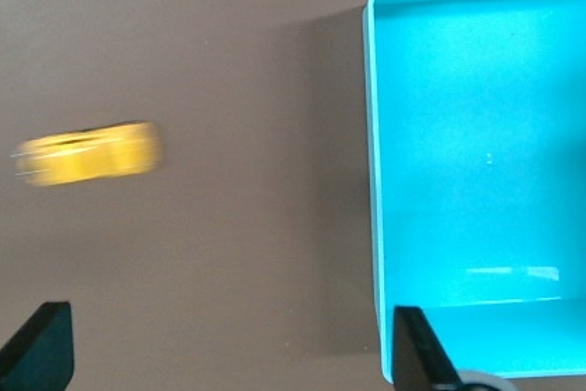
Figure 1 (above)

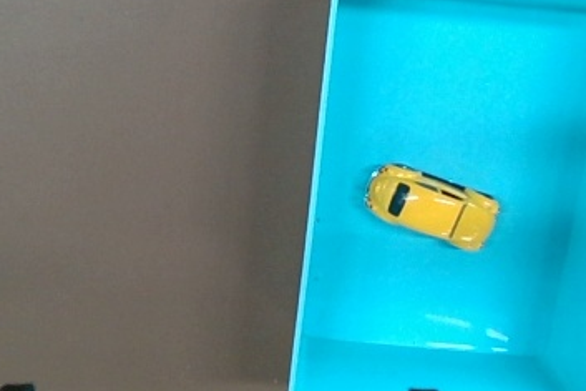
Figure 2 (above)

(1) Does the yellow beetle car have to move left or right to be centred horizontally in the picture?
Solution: left
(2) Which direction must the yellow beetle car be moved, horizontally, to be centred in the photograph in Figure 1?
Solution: right
